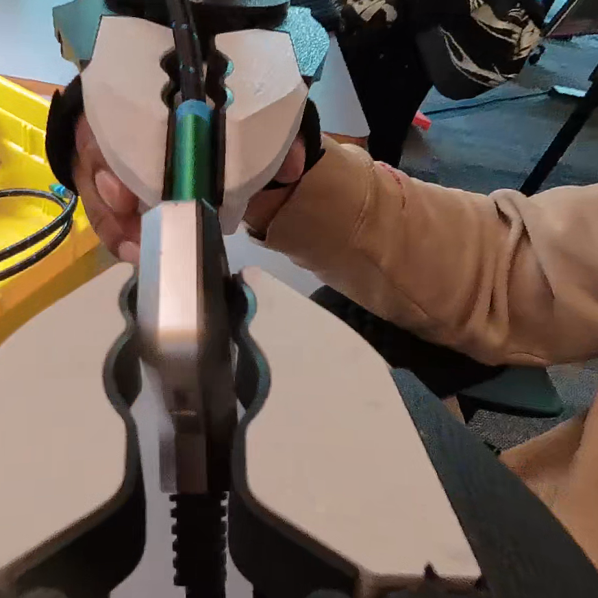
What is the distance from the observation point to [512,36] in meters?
0.905

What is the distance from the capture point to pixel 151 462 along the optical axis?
34.0 centimetres

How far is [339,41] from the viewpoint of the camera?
972 mm

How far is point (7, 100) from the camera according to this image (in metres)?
0.425

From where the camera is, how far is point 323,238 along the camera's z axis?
36.1 centimetres

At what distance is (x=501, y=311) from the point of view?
1.476 feet

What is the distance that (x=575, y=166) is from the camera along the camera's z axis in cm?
275.6

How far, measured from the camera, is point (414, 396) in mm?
94
